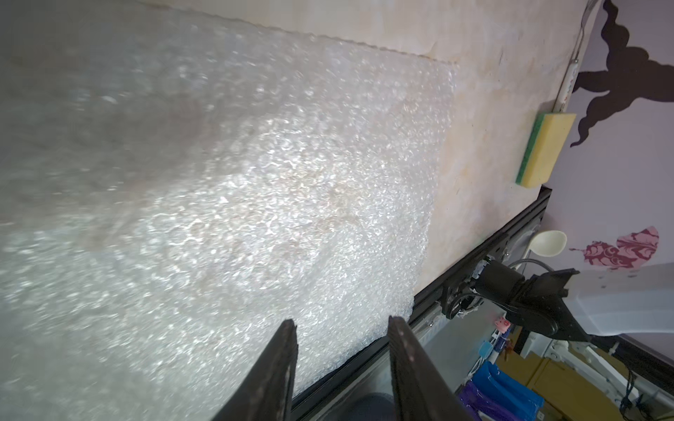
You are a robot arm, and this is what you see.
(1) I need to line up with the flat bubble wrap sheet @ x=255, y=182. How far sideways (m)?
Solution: 0.054 metres left.
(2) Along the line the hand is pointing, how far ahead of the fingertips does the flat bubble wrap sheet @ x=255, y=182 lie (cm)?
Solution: Approx. 7.9 centimetres.
